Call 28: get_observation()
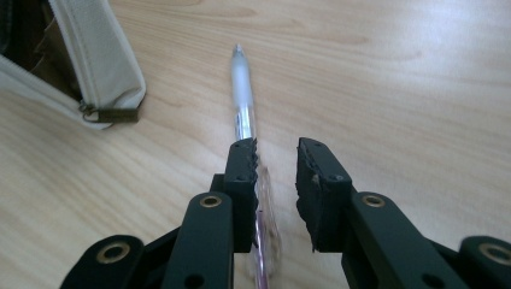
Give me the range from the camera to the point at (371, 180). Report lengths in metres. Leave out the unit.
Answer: 0.129
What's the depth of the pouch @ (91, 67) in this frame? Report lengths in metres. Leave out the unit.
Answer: 0.129
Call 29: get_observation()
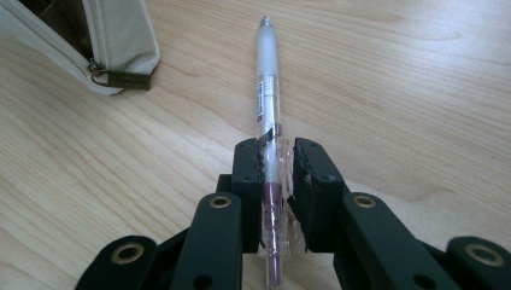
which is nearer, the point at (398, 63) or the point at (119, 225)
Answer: point at (119, 225)
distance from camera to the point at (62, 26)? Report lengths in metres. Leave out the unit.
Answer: 0.120
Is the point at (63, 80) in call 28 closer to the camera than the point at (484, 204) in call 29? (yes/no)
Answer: no
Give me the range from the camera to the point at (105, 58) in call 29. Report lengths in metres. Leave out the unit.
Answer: 0.130
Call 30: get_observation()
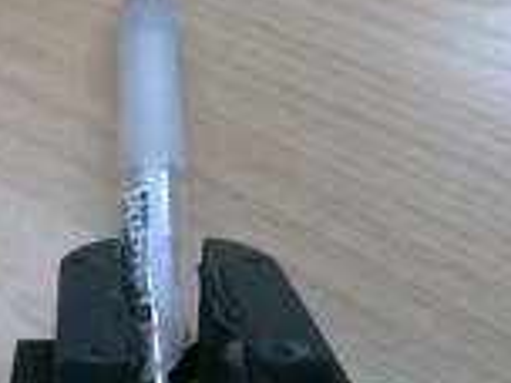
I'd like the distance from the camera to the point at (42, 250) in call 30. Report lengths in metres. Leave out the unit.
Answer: 0.122
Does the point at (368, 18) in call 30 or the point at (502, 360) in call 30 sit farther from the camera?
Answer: point at (368, 18) in call 30
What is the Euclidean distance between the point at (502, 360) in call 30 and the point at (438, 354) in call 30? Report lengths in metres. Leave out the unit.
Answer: 0.010
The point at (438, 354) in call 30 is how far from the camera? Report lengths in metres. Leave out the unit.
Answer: 0.124
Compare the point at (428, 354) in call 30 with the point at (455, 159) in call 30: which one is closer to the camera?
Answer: point at (428, 354) in call 30
